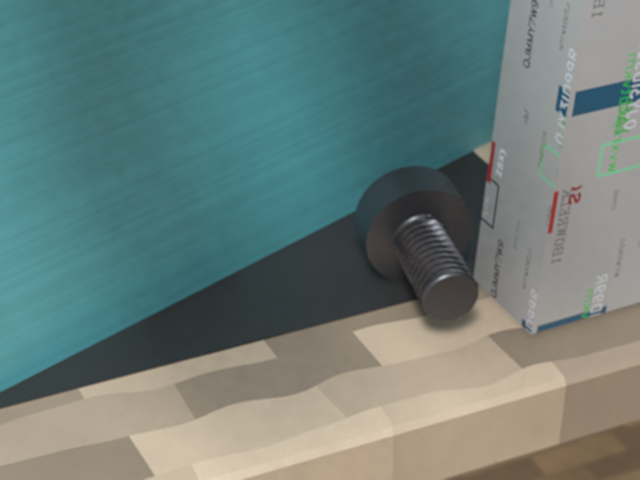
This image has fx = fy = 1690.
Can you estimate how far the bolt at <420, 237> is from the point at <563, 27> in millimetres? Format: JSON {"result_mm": 93}
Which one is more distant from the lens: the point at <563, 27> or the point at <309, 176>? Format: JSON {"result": "point at <309, 176>"}
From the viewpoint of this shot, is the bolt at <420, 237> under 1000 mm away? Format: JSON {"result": true}
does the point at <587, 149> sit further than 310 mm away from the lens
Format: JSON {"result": true}
